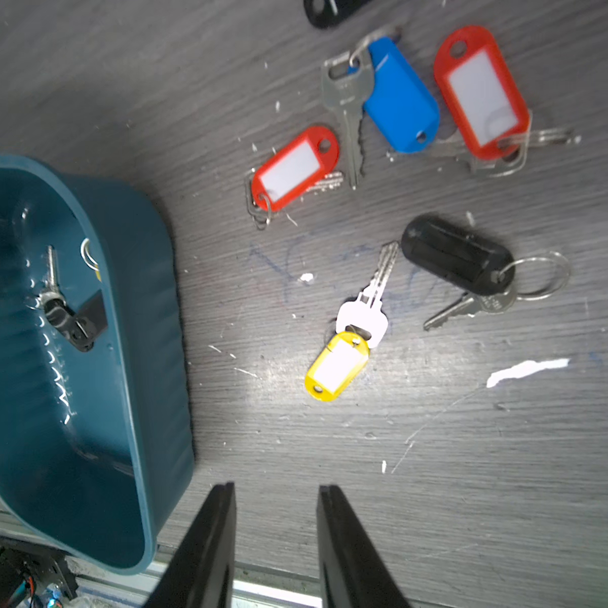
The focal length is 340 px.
Prompt: so is the rounded teal plastic storage box at pixel 78,421 within 200 mm of the fingertips in a straight line or what?
Response: no

Prompt: In the camera view, which way is the silver key at pixel 345,91 from the rounded teal plastic storage box at pixel 78,421: left or right?
Response: right

Prompt: Horizontally in the photo, is the path from the rounded teal plastic storage box at pixel 78,421 to the yellow-tagged key at pixel 342,359 to the right or to the left?
Response: right

Prompt: If someone dragged the yellow-tagged key at pixel 342,359 to the rounded teal plastic storage box at pixel 78,421, would that drag bring the object closer to the camera or farther from it?
Response: farther

